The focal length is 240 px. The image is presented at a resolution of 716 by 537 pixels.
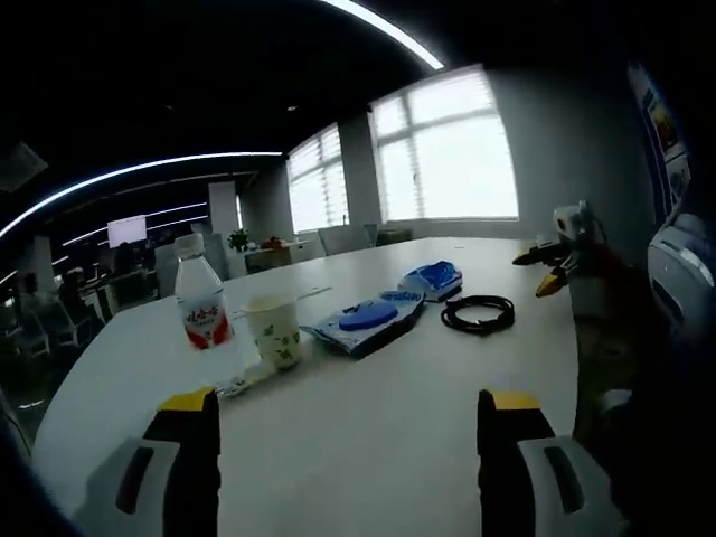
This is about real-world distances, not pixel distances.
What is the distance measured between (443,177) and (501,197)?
0.704 m

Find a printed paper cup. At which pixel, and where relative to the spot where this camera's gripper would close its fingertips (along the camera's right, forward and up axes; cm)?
(274, 329), offset (-8.8, 12.8, -0.1)

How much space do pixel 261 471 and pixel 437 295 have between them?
40.4 cm

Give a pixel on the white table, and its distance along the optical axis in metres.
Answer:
[392,403], 0.200 metres

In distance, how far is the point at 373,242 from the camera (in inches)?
93.84

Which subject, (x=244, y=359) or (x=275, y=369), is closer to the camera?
(x=275, y=369)

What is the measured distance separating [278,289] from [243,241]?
3.341 metres

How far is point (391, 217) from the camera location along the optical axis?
301.9 cm

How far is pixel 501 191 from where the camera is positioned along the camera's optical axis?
188.9cm

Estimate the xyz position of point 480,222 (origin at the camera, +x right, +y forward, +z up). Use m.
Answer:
(1.270, 2.116, 0.622)

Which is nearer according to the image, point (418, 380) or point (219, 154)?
point (418, 380)

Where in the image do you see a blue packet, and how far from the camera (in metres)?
[435,278], 0.486 metres

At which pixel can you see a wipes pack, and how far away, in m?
(367, 319), 0.354 m

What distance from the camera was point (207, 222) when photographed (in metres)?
4.980

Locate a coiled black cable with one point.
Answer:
[480,313]

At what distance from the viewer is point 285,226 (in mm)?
5011

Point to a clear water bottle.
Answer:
[201,297]

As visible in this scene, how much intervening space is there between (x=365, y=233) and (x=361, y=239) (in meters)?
0.089

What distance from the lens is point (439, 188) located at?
2410 millimetres

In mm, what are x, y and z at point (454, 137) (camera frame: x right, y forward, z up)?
(1083, 2063, 1594)

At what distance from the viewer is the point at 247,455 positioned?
140 millimetres

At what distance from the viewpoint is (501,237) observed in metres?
1.979
